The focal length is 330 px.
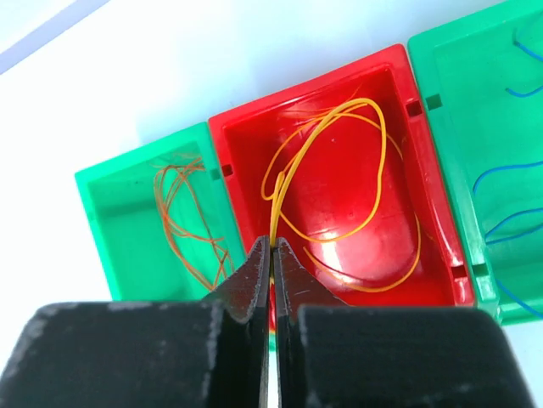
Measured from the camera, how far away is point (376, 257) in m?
0.259

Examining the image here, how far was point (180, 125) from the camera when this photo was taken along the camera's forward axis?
303 millimetres

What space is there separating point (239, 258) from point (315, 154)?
0.346 feet

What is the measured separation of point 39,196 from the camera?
371 millimetres

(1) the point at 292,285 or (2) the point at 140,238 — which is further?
(2) the point at 140,238

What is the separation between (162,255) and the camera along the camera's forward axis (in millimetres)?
296

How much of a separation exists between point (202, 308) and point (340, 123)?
0.785 feet

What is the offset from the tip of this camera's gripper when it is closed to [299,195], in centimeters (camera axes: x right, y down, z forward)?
(2.1, -2.5, 12.2)

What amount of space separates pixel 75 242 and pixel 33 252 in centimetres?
6.9

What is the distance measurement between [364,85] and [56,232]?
0.361 m

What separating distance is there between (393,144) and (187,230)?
0.194 meters

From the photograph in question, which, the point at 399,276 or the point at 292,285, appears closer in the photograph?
the point at 292,285

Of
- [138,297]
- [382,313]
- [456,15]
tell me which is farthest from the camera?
[138,297]

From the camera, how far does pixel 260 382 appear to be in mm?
68

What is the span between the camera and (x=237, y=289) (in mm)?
87

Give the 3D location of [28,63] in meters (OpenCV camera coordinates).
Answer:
(-0.266, -0.154, 0.353)

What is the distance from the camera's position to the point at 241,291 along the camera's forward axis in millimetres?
85

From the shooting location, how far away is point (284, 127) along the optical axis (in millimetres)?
240

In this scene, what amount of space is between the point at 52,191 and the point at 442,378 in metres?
0.427

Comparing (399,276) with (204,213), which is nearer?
(399,276)

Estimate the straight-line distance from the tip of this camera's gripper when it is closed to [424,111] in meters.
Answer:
0.103

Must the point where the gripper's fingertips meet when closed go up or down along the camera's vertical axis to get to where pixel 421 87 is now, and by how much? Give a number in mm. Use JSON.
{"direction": "up", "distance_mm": 77}

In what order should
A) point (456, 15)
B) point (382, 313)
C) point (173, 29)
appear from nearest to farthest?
point (382, 313) → point (456, 15) → point (173, 29)

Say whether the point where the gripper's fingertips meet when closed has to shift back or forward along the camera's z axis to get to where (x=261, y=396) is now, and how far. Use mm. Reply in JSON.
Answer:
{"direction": "back", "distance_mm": 72}

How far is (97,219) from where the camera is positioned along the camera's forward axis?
9.66 inches

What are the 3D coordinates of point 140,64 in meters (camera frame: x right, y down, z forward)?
(-0.127, -0.133, 0.309)

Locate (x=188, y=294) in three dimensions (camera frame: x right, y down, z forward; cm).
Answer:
(-8.2, 8.4, 31.4)
